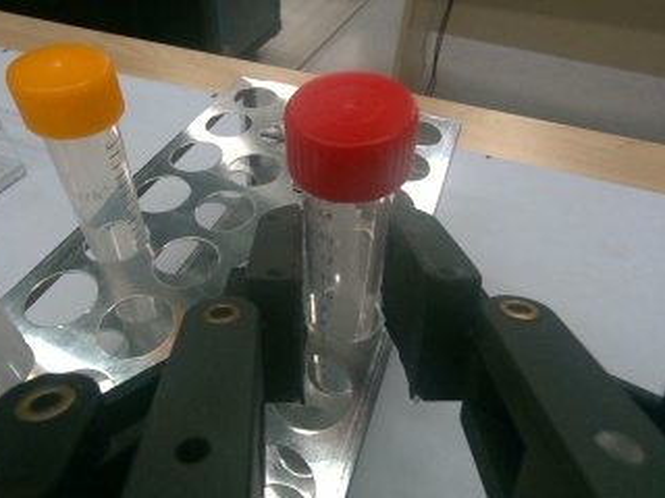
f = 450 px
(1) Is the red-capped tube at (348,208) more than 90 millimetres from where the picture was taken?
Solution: No
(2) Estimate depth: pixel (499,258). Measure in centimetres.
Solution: 24.0
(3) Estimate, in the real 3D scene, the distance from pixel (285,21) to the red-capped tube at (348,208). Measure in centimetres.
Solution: 244.6
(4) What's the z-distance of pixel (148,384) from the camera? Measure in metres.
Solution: 0.069
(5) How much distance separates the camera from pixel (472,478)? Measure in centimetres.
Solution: 16.4
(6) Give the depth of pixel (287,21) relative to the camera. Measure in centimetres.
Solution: 223.1
